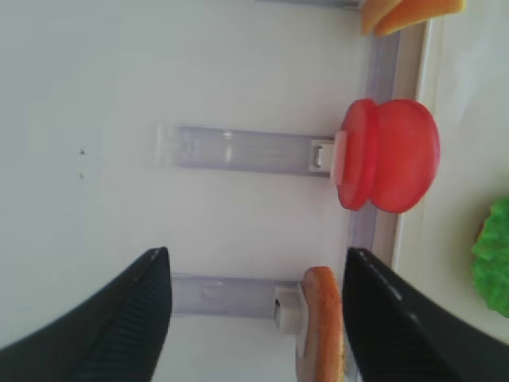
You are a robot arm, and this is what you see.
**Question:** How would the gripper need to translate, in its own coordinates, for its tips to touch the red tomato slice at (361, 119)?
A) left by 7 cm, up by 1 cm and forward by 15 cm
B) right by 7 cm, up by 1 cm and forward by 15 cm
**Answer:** B) right by 7 cm, up by 1 cm and forward by 15 cm

